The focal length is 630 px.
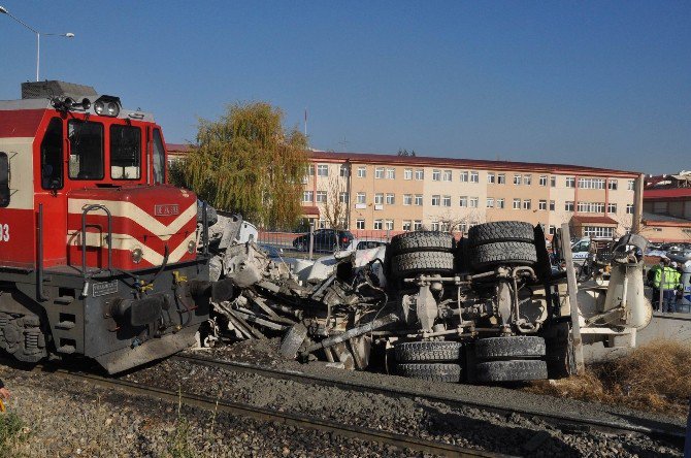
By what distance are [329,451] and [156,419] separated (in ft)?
6.63

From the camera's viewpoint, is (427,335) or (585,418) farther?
(427,335)

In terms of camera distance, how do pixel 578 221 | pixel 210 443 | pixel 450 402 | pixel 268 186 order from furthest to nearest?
pixel 578 221 → pixel 268 186 → pixel 450 402 → pixel 210 443

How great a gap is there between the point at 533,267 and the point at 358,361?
304 cm

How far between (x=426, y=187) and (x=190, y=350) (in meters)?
43.3

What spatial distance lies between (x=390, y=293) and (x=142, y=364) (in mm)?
3970

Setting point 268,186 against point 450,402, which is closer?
point 450,402

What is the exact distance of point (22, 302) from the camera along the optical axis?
25.9ft

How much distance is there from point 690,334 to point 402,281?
5190mm

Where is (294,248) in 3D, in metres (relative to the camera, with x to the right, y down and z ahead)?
(-1.64, 0.61, 20.09)

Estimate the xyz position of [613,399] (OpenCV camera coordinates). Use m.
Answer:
(3.57, 2.28, 8.36)

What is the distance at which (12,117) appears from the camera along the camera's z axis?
7.84 metres

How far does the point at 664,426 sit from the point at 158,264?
6434 millimetres

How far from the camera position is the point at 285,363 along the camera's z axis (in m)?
9.50

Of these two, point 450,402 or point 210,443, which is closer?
point 210,443

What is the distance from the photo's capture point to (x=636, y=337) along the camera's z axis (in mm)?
10797

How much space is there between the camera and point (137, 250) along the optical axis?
788 cm

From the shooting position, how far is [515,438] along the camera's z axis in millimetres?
6469

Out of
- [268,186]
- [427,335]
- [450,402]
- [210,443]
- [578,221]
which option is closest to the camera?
[210,443]

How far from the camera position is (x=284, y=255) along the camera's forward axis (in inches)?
717

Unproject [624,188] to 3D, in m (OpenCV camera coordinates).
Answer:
(24.40, -3.56, 54.78)

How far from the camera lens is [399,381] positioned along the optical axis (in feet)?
28.9

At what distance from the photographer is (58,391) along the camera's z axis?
768 cm
